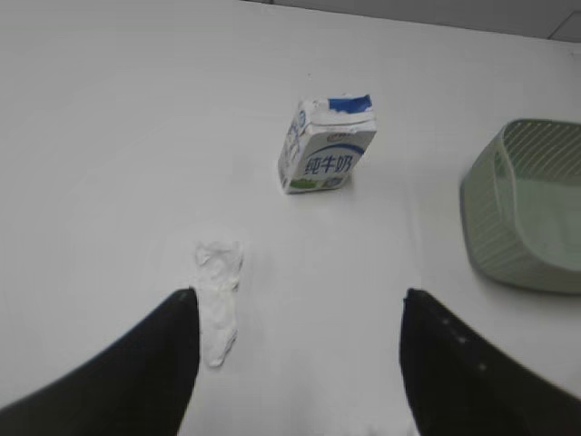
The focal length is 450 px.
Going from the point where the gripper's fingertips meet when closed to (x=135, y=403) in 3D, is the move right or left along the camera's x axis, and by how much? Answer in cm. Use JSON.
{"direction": "left", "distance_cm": 2.9}

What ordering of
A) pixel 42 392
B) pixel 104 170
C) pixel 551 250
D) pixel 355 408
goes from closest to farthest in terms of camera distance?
pixel 42 392
pixel 355 408
pixel 104 170
pixel 551 250

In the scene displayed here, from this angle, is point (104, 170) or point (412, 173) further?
point (412, 173)

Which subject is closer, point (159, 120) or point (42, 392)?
point (42, 392)

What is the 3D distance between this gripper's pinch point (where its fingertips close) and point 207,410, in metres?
0.274

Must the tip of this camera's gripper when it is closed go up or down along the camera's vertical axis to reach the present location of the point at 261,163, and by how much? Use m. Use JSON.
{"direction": "up", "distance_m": 0.072}

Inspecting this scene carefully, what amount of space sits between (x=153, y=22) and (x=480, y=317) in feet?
1.525

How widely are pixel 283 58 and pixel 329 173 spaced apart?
0.578 ft

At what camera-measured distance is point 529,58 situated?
606mm

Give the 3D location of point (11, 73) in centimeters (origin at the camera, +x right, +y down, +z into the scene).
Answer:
(-27.5, -12.8, 44.4)

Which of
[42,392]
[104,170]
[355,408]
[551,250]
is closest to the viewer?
[42,392]

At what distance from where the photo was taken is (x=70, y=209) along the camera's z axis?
39.7 centimetres

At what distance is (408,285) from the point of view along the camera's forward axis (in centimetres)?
42.9

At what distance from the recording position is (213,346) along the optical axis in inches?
14.12

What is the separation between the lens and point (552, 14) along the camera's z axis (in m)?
0.604

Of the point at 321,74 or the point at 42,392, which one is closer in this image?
the point at 42,392

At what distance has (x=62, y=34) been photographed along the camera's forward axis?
475 millimetres

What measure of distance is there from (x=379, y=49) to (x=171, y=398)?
0.536 m

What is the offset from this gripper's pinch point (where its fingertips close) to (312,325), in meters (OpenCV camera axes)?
(0.017, 0.077, 0.275)

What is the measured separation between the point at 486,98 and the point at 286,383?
0.418 meters

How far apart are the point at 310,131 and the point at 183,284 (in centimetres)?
17.1

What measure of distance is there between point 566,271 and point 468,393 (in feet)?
1.179

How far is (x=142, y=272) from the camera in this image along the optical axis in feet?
1.270

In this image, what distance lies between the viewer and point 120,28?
0.493m

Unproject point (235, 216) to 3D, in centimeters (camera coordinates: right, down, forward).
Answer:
(-5.3, 1.3, 42.6)

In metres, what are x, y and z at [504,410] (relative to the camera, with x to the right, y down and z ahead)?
(0.032, 0.031, 0.067)

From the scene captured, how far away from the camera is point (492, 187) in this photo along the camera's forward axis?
408mm
